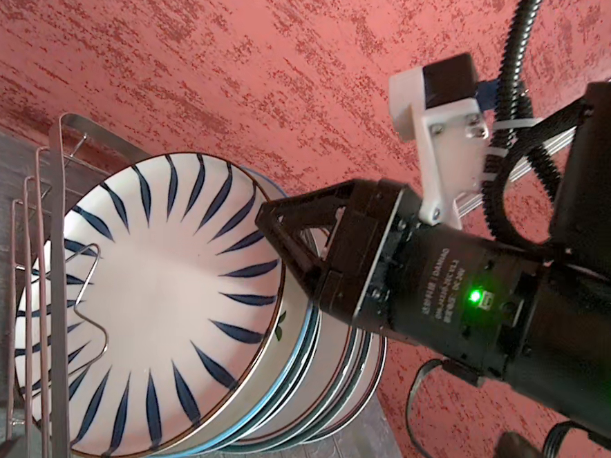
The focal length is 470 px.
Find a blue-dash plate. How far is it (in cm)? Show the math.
Position in the image: (176, 271)
Edges: (171, 154), (178, 442)
Size in the image = sqrt((178 - 171)^2 + (442 - 154)^2) = 288 px
Actual size ≈ 19.5 cm
Depth = focal length * actual size / size in the image = 470 * 19.5 / 288 = 31.8 cm
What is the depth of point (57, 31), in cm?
43.6
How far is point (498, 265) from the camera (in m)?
0.200
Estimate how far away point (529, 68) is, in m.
0.676
